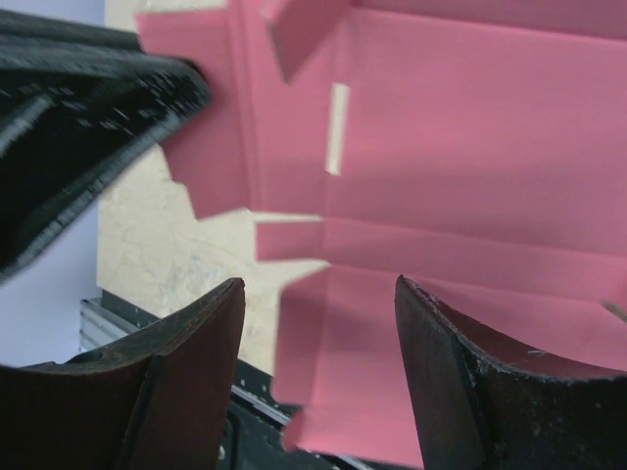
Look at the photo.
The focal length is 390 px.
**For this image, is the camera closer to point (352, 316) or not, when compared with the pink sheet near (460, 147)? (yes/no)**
no

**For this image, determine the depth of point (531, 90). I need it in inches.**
approximately 4.2 in

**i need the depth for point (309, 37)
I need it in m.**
approximately 0.086 m

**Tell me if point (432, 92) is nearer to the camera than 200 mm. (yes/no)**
yes

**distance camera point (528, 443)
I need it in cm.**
approximately 5.8 cm

